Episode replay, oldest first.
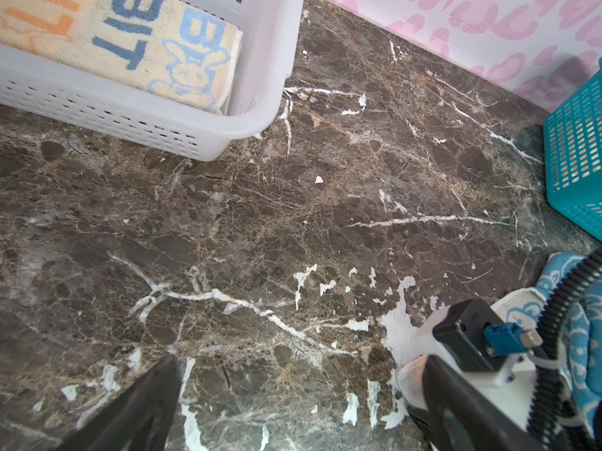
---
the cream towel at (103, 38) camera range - 219 mm
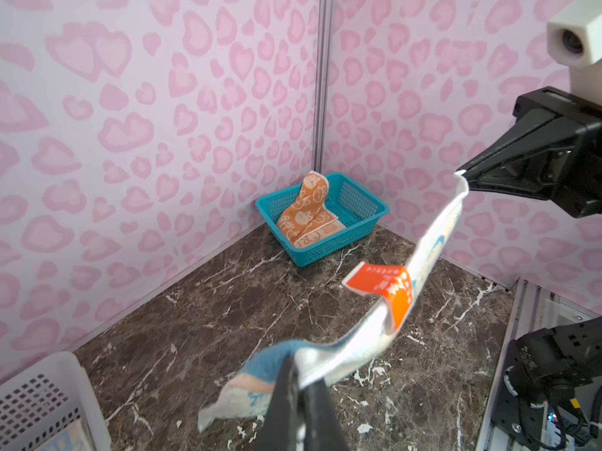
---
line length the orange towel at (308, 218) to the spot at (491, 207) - 523 mm
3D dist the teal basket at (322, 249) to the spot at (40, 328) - 645 mm
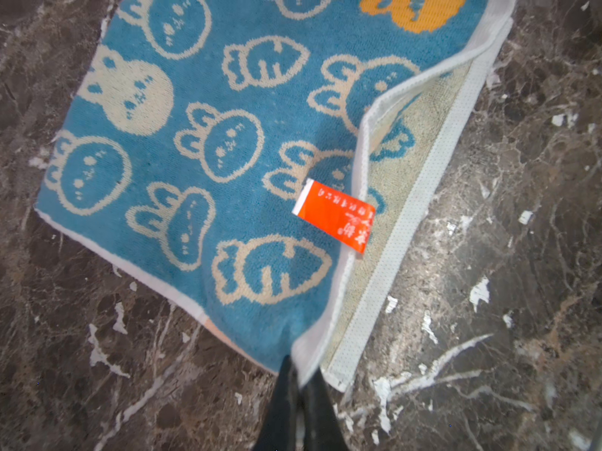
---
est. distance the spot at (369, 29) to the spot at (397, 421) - 240 mm
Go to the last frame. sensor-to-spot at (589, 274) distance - 161 mm
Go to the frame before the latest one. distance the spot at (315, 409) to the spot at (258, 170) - 784 mm
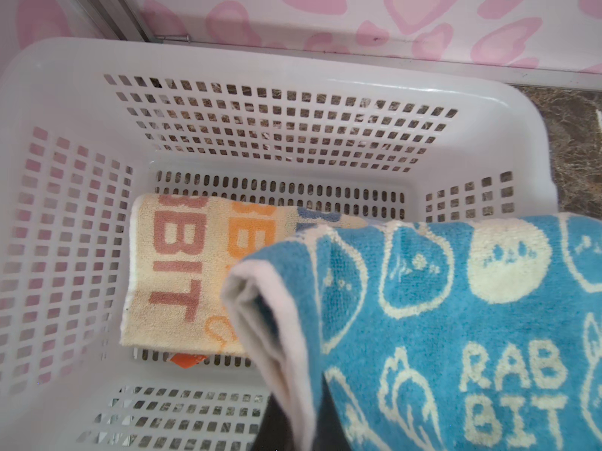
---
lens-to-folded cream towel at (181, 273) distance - 217 mm
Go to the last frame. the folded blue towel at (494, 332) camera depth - 141 mm
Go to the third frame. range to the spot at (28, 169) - 192 mm
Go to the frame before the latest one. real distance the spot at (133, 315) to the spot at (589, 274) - 302 mm
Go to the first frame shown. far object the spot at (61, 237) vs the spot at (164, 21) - the spot at (164, 21)
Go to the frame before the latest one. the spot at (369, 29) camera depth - 169 mm
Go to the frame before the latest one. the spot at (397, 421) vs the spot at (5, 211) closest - the spot at (397, 421)
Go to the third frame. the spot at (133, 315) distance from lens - 179 mm
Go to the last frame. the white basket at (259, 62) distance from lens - 162 mm
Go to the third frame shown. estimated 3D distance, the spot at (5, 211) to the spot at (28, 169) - 35 mm
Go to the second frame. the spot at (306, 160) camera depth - 977 mm
